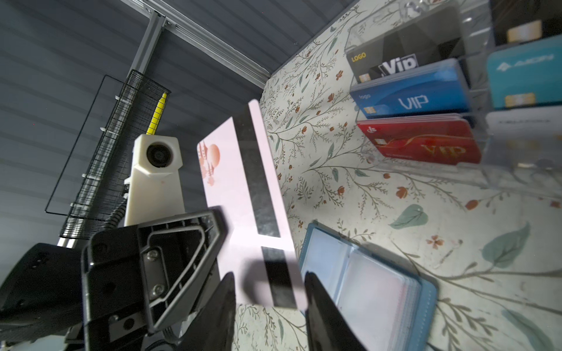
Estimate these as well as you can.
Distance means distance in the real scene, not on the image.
pixel (x=473, y=152) / pixel (x=380, y=167) distance: 8.8 centimeters.
measured depth of pixel (x=126, y=94): 55.5 centimeters.
pixel (x=406, y=181) z-depth: 19.8 centimeters.
